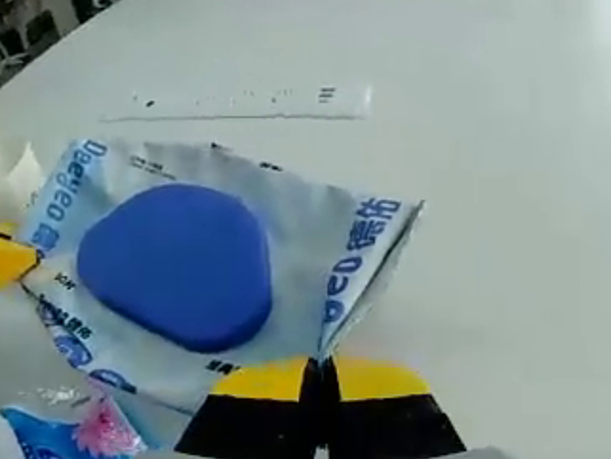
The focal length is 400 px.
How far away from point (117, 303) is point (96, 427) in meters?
0.065

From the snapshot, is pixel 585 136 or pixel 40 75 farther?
pixel 40 75

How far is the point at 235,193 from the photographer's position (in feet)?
0.700

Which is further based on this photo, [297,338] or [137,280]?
[137,280]

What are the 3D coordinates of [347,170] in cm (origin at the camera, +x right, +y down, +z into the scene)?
(3.2, -4.5, 30.5)

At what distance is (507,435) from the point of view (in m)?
0.164

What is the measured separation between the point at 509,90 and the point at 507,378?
285 millimetres

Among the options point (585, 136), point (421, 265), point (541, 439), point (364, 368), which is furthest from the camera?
point (585, 136)

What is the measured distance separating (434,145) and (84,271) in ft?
0.873

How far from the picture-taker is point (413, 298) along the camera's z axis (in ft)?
0.741

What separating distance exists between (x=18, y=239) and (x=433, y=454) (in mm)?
245

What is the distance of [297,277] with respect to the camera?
0.593 feet

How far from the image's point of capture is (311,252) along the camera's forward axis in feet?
0.605

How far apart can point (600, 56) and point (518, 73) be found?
14.9 centimetres

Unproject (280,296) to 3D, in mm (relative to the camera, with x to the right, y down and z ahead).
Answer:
(-11, 30, 178)

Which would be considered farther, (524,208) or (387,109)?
(387,109)

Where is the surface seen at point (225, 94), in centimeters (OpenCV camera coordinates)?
(-8.7, -14.5, 41.5)

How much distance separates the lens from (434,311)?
0.714ft

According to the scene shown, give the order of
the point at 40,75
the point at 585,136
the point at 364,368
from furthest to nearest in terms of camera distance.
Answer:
the point at 40,75
the point at 585,136
the point at 364,368

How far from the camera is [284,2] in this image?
23.96 inches

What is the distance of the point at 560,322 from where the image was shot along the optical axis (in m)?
0.195

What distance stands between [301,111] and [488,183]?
0.608 ft

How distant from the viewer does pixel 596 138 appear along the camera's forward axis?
0.281 m
